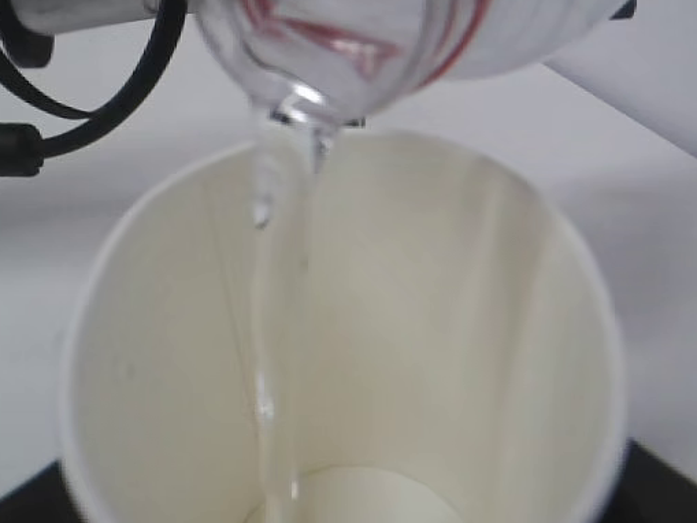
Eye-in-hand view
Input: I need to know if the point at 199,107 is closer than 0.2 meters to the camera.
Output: No.
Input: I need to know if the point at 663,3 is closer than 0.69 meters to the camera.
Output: Yes.
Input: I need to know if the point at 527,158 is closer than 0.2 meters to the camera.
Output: No.
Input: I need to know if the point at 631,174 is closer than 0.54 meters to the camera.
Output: Yes.
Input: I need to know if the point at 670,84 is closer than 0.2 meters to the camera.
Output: No.
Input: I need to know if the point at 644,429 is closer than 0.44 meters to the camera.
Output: Yes.
